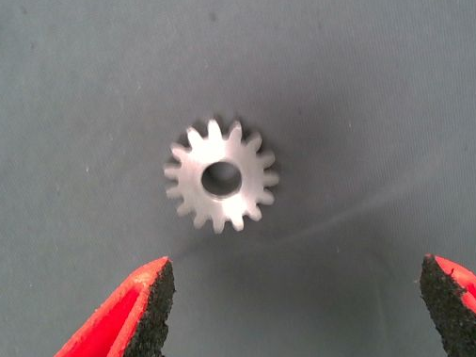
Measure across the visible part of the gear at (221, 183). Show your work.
Real size: about 3.8 cm
Opposite edges: (213, 119), (227, 220)
Apparent size = sqrt((227 - 213)^2 + (220 - 119)^2) = 102 px
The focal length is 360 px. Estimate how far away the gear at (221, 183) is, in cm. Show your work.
Distance from the camera = focal length * real size / apparent size = 360 * 3.8 / 102 = 13.4 cm
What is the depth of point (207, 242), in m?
0.17
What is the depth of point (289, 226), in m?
0.17
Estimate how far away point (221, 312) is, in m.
0.18
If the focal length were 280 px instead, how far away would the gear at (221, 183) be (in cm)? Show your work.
Distance from the camera = focal length * real size / apparent size = 280 * 3.8 / 102 = 10.4 cm
